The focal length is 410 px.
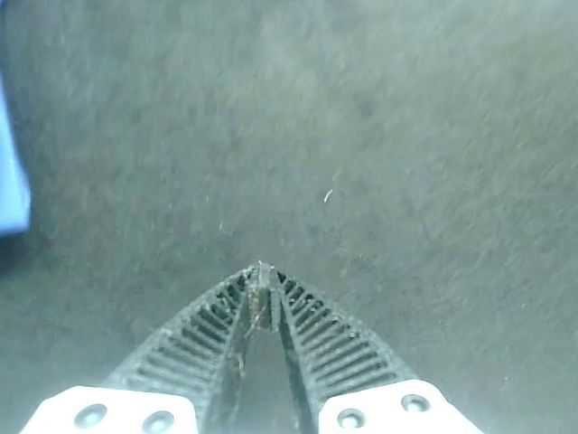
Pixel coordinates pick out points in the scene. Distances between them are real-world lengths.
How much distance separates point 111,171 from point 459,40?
139 millimetres

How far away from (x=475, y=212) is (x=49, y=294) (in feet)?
0.483

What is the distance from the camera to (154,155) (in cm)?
13.9

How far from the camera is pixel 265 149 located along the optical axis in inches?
5.65

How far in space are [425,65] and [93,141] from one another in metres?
0.124

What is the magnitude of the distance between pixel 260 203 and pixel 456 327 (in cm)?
8.0

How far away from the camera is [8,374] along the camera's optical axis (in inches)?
4.90

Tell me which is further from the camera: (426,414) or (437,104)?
(437,104)

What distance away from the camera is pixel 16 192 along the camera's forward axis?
13.2 cm

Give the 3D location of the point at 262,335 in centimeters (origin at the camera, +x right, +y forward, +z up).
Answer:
(-1.2, 13.3, -3.9)

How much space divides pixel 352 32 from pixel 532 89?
0.244ft

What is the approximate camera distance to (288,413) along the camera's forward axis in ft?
0.432

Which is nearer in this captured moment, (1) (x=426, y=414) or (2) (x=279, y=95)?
(1) (x=426, y=414)

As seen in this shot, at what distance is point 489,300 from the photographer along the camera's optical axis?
144 millimetres

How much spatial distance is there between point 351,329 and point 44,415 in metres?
0.063

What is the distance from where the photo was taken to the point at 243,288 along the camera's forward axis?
116mm

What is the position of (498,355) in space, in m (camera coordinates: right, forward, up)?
(0.070, 0.142, -0.048)

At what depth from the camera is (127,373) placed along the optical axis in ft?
0.273

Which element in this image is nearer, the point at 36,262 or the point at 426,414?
the point at 426,414

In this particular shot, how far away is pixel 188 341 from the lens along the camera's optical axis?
9.3 centimetres

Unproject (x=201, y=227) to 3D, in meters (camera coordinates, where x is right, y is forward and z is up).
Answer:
(-0.032, 0.137, -0.003)
